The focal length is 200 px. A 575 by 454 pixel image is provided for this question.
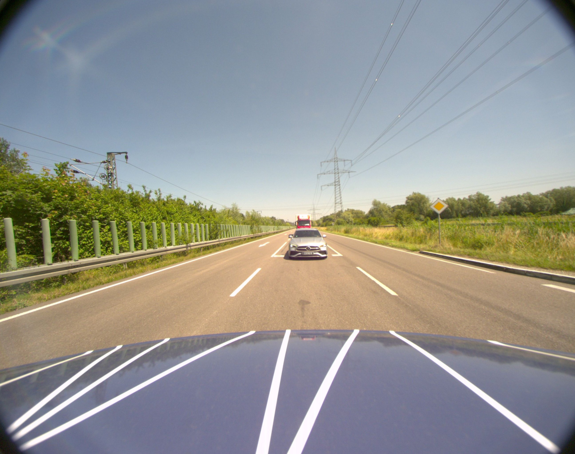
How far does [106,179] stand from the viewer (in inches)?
671

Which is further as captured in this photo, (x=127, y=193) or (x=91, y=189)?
(x=127, y=193)

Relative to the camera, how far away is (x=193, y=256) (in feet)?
37.4

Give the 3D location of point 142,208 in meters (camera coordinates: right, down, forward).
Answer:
(-9.14, -1.28, 12.67)

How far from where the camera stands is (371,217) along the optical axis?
4857cm

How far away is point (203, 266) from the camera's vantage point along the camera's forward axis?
9.05 meters

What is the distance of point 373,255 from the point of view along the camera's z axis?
1109 centimetres

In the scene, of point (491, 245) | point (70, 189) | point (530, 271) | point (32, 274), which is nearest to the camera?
point (32, 274)

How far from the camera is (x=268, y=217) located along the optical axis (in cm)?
6245

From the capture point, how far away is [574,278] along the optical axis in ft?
17.0

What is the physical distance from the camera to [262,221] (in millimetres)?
49290

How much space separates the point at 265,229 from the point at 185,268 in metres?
28.8

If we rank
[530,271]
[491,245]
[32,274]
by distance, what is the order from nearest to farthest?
[32,274] → [530,271] → [491,245]

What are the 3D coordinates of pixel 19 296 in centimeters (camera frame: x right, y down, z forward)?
(-645, 161, 483)

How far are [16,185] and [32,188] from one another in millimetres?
607

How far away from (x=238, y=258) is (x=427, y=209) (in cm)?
1037

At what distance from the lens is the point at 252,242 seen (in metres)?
22.5

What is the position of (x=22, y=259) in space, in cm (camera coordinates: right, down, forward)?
(-986, 111, 747)

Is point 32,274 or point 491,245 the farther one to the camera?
point 491,245

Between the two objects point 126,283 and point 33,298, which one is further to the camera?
point 126,283

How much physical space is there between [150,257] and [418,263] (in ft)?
37.4

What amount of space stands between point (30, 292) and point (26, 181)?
17.5 feet

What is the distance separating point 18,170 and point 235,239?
44.3 ft
